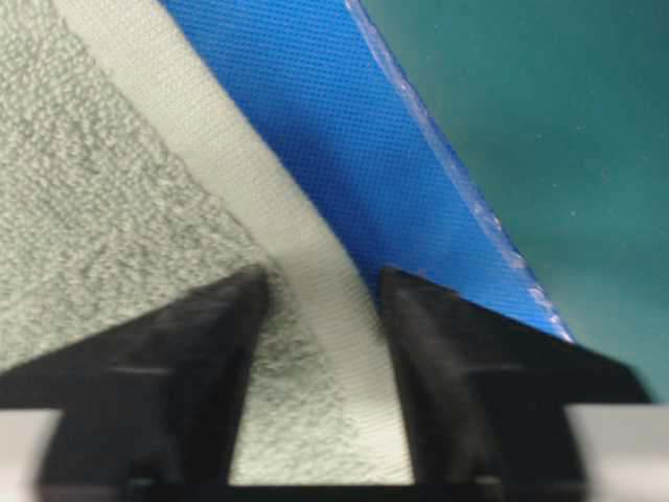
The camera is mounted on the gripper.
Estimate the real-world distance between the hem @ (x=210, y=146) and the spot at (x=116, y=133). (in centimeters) About 1.8 centimetres apart.
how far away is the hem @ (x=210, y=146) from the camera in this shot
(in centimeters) I'd estimate 13.5 centimetres.
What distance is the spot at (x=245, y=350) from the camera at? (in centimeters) I'd say 12.9 centimetres.
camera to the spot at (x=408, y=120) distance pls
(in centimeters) I'd estimate 14.2 centimetres.
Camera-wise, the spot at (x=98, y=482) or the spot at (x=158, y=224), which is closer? The spot at (x=98, y=482) is in front.
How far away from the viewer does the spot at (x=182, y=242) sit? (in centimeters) Looks like 13.8 centimetres.
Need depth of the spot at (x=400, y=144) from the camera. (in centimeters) That's 14.3 centimetres.
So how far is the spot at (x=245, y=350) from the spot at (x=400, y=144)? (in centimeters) 5.4 centimetres or so.
